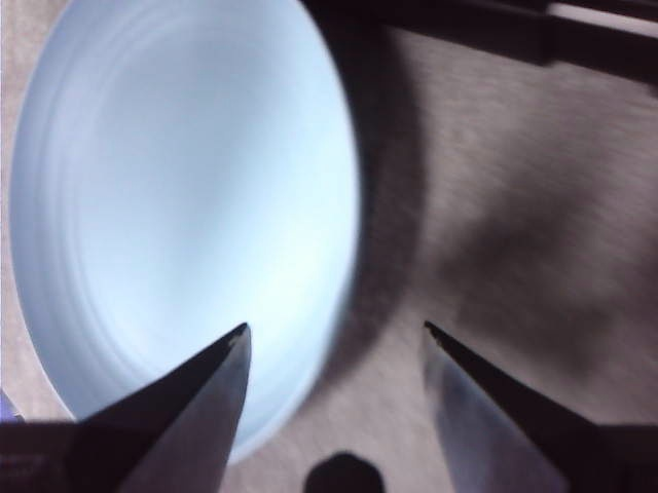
Question: Need the closer of the spot at pixel 482,440 and the spot at pixel 340,365 to the camera.
[1] the spot at pixel 340,365 [2] the spot at pixel 482,440
Answer: 2

Question: Check whether the distance from the camera to the spot at pixel 512,291 is below 0.2 m.
[1] No [2] Yes
Answer: 2

Question: which one closer to camera, the spot at pixel 435,99 or the spot at pixel 605,50?
[1] the spot at pixel 605,50 [2] the spot at pixel 435,99
Answer: 1

Question: I'd like the distance from the camera to the spot at pixel 541,426.
[1] 0.04 m [2] 0.08 m
Answer: 2

